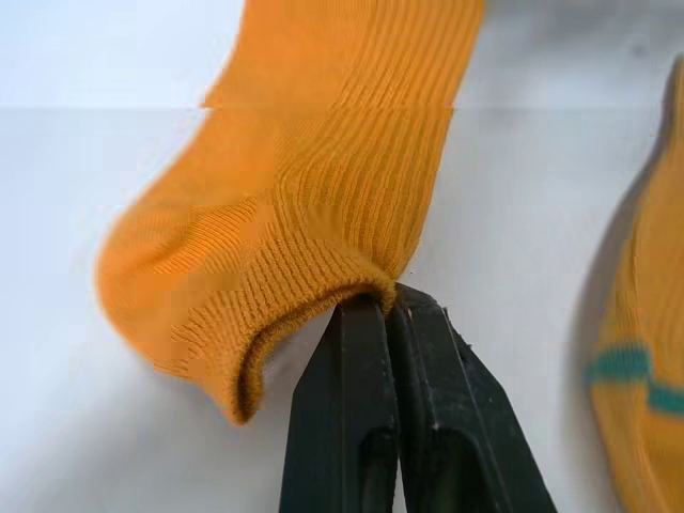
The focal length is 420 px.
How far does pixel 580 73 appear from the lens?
0.591ft

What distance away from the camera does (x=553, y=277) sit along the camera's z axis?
0.421 ft

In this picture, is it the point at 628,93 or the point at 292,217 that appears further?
the point at 628,93

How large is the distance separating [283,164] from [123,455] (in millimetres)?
84

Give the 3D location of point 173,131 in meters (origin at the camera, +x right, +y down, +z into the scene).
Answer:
(-0.059, -0.043, 0.147)

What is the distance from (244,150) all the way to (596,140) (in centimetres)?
13.4

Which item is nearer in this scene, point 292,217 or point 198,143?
point 292,217

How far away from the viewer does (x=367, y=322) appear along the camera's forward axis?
7.2 centimetres

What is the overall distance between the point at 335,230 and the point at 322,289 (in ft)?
0.085

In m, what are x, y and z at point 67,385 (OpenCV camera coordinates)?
(-0.068, 0.032, 0.103)

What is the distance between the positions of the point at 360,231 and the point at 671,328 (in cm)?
9.6

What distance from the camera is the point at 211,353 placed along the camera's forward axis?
8.4cm

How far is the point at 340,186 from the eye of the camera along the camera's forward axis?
0.367ft

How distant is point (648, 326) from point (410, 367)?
9.4cm

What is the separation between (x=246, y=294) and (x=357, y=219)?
35 mm

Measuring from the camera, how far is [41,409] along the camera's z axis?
101 mm

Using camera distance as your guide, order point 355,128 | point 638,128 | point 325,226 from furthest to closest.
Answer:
1. point 638,128
2. point 355,128
3. point 325,226

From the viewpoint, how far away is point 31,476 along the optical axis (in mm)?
94

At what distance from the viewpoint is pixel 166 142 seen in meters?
0.144

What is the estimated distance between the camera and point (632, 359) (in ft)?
0.371

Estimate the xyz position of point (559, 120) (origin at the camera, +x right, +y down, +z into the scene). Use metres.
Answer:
(0.086, -0.053, 0.164)

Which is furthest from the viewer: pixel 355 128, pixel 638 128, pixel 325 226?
pixel 638 128

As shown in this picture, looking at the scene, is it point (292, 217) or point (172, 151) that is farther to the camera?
point (172, 151)
